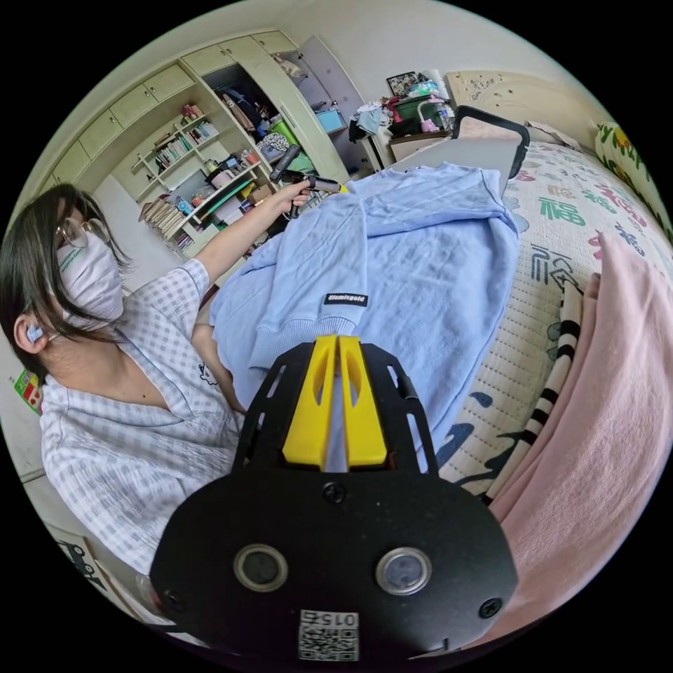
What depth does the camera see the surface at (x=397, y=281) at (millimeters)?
230
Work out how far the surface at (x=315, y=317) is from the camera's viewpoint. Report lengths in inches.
8.7
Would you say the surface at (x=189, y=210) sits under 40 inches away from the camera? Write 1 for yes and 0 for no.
0
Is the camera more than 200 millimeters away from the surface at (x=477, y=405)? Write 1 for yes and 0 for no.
0
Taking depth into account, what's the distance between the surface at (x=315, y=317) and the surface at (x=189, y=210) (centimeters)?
243.3
